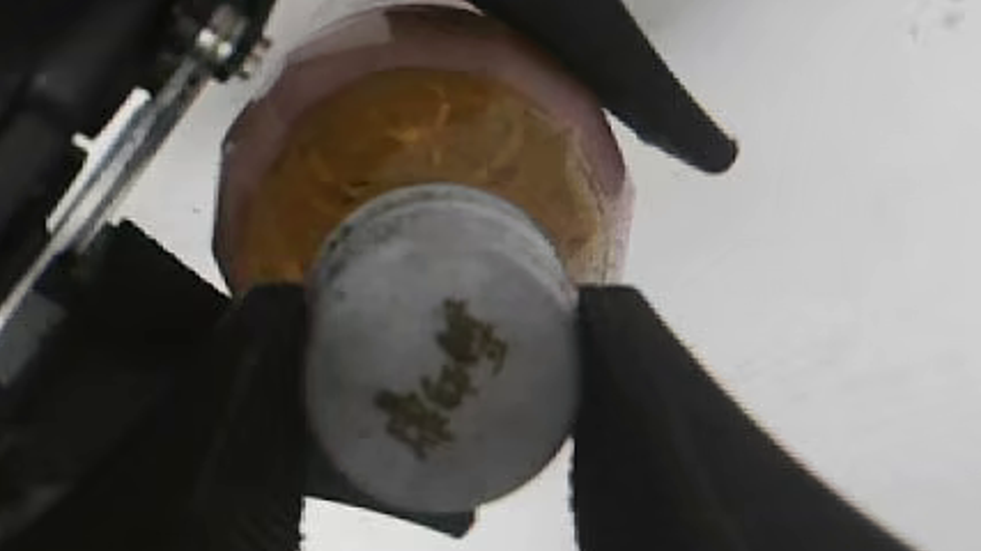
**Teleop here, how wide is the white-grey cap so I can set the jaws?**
about 2.6 cm

